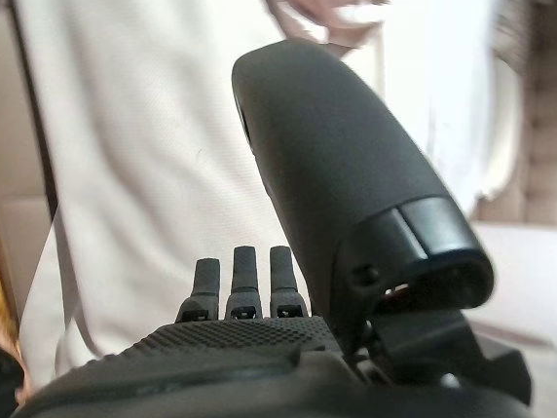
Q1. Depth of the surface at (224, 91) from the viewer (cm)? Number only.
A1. 34.9

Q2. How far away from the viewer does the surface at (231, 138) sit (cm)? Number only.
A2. 36.8

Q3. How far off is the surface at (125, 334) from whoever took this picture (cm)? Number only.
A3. 40.7

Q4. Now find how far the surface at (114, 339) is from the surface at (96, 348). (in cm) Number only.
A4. 2.8

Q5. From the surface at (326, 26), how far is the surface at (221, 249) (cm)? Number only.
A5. 36.1

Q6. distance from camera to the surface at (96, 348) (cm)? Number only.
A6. 40.4

